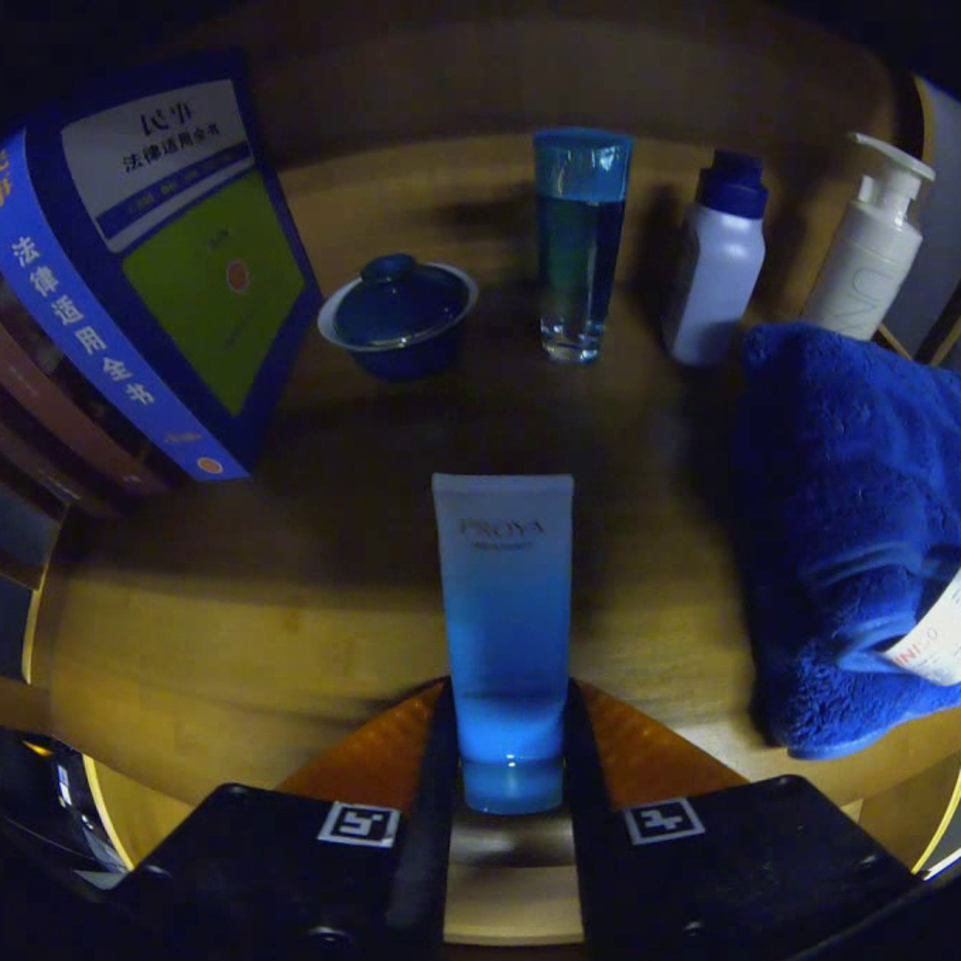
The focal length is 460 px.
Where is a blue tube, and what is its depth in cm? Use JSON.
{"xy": [505, 628], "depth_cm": 11.0}
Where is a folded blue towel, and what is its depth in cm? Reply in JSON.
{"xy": [883, 526], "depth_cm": 9.3}
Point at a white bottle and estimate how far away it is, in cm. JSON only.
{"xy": [718, 257], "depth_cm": 15.0}
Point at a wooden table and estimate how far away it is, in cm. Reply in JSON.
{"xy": [233, 640], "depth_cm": 17.1}
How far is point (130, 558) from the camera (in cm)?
19.2
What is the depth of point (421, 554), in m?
0.188
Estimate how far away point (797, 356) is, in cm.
13.1
